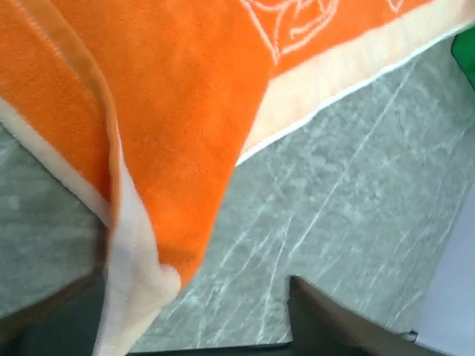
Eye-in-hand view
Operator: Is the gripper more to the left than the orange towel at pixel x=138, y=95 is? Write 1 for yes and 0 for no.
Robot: 0
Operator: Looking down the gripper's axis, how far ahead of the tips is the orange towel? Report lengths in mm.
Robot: 135 mm
